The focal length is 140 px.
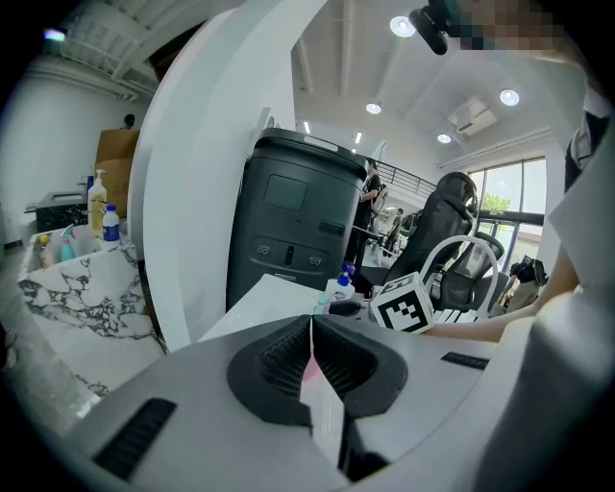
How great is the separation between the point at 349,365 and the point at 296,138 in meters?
0.586

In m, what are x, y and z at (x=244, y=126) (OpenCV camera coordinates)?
(-0.208, -0.387, 0.370)

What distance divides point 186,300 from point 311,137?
0.682 metres

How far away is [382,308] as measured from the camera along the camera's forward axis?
0.533ft

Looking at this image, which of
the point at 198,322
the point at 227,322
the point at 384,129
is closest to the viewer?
the point at 227,322

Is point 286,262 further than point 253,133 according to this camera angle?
Yes

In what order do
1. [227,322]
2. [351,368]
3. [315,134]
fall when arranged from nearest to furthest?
[351,368], [227,322], [315,134]

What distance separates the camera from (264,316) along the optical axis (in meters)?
0.327

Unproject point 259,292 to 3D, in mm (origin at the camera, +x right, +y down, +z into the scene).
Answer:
(-143, 140, 401)

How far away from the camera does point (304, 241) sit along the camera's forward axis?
0.603 meters

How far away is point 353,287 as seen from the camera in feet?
1.264

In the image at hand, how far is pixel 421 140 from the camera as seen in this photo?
4.348 meters

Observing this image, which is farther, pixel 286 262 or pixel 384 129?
pixel 384 129

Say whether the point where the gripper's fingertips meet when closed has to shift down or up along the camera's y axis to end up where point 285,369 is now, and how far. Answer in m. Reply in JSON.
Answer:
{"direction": "down", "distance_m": 0.023}

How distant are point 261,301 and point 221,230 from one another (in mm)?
284

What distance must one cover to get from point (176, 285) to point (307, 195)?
54.1 centimetres

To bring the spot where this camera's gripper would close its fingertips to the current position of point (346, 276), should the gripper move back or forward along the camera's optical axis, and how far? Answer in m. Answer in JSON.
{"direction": "forward", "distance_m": 0.256}

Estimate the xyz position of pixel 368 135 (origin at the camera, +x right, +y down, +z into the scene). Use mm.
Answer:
(2488, -4590, 4920)

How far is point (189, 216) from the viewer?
0.309m

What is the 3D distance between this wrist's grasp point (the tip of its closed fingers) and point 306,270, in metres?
0.531

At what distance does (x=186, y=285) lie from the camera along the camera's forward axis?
348 mm

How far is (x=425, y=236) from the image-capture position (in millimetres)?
534

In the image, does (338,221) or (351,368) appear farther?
(338,221)

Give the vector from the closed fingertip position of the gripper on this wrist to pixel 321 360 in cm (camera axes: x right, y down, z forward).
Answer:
(0.2, 3.3, -1.9)

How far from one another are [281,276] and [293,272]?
0.058 m

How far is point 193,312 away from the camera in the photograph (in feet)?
1.281

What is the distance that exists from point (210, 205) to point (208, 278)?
9.98 inches
